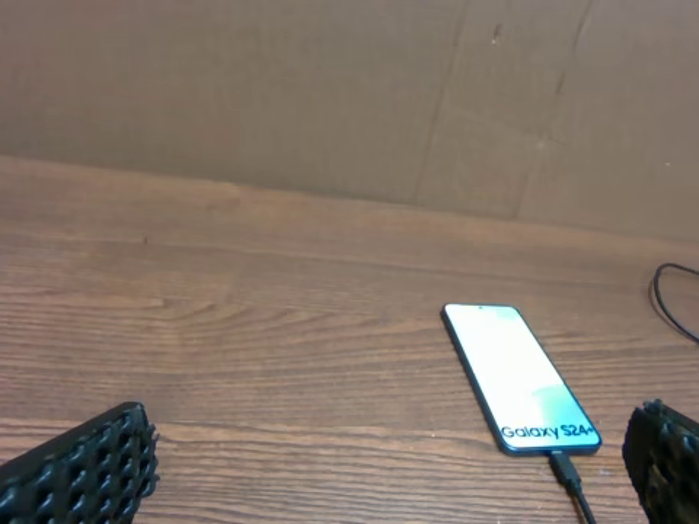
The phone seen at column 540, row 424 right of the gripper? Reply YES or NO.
YES
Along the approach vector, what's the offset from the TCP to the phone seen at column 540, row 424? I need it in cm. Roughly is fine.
17 centimeters
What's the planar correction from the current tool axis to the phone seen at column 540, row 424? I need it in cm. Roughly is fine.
11 centimeters right, 17 centimeters down
